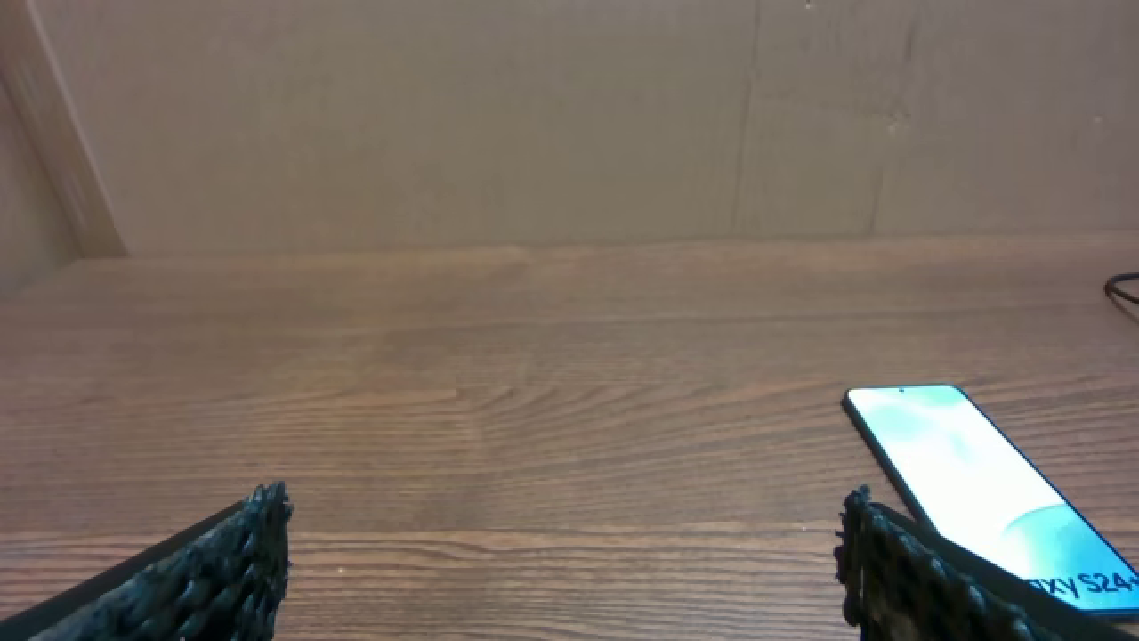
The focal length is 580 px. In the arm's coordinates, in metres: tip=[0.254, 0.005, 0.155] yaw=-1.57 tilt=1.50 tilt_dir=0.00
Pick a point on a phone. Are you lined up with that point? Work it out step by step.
Phone: at (974, 488)
Where the gripper would land if lowered straight down: below the picture
Gap right in the picture: about 0.211 m
Gap up in the picture: about 0.152 m
Picture right, in the arm's axes = (cos(yaw), sin(yaw)) = (cos(-1.57), sin(-1.57)) = (0.001, -1.000)
Picture up, in the arm's axes = (-sin(yaw), cos(yaw)) = (1.000, 0.001)
Move = gap right * picture right + gap up * picture up = 0.211 * (0.001, -1.000) + 0.152 * (1.000, 0.001) = (0.152, -0.211) m
Target = tip + move = (0.254, 0.005) + (0.152, -0.211) = (0.406, -0.206) m
Length of the move = sqrt(0.152^2 + (-0.211)^2) = 0.260 m
Lined up (within 0.02 m)? 0.260 >= 0.02, so no
